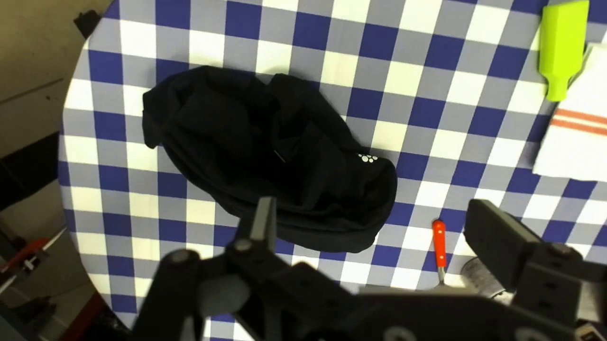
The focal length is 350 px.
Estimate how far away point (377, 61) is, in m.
0.47
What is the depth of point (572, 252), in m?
0.12
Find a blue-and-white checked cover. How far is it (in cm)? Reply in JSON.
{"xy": [427, 118], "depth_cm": 49.8}
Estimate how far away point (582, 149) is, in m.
0.50
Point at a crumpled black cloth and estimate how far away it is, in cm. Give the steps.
Location: (266, 142)
Edges: (178, 74), (375, 234)
Size in the image = sqrt((375 - 178)^2 + (234 - 74)^2) = 254 px
Real size: about 31.9 cm
Depth = focal length * real size / size in the image = 350 * 31.9 / 254 = 44.0 cm
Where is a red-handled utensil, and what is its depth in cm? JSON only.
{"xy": [439, 244], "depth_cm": 56.5}
